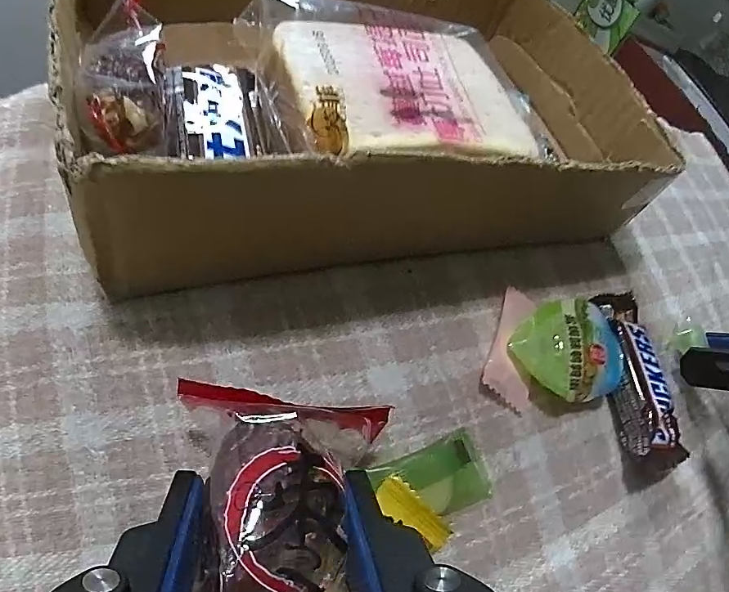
The scene depth at the green sachet at <437, 478> is 15 centimeters.
The vector from the cardboard box at <363, 221> to the dark red snack packet at <273, 531> has a length of 9 centimeters.
The scene depth at the bread pack at <404, 90> is 18 centimeters.
The picture puts the yellow candy at <408, 507> at a depth of 14 centimeters.
The cardboard box at <363, 221> lies at roughly 15 centimeters from the camera.
Measured from the camera, the dark red snack packet at <273, 531> is 10 centimeters away.
Relative to the camera, the surface at <321, 237> sits at a depth of 15 centimeters.
